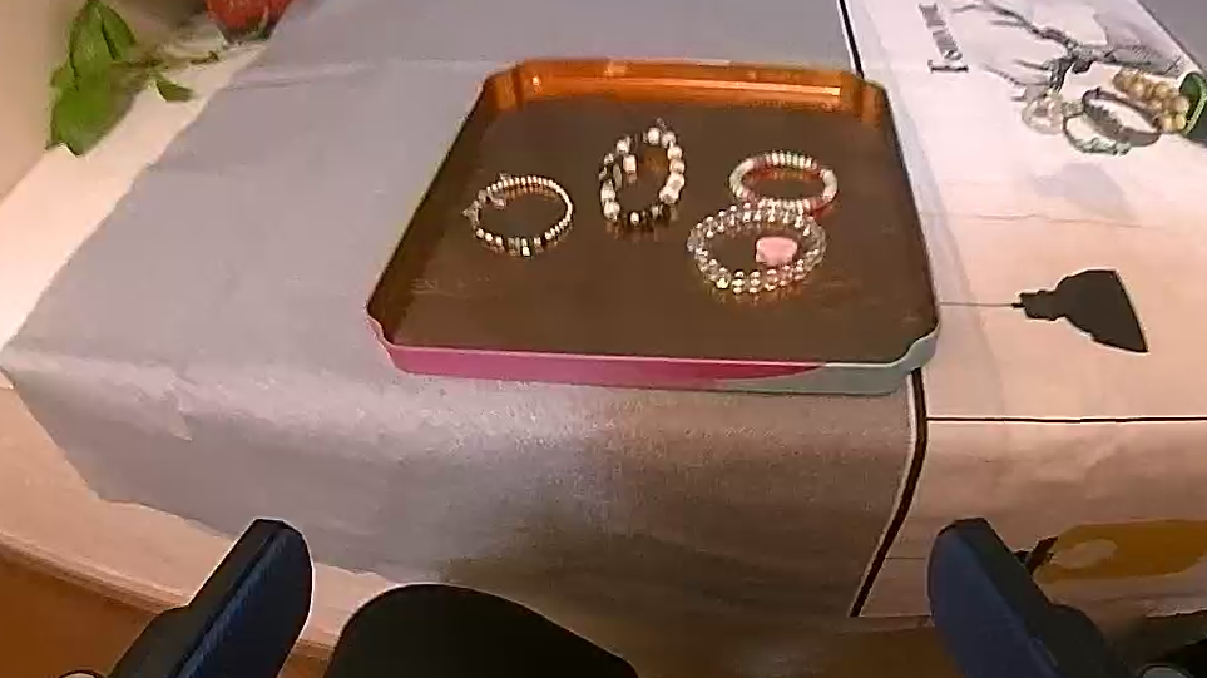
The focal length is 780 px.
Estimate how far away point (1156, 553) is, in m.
0.313
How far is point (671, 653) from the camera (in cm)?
58.3
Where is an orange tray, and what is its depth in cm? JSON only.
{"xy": [607, 308], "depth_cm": 34.9}
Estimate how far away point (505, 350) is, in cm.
33.8
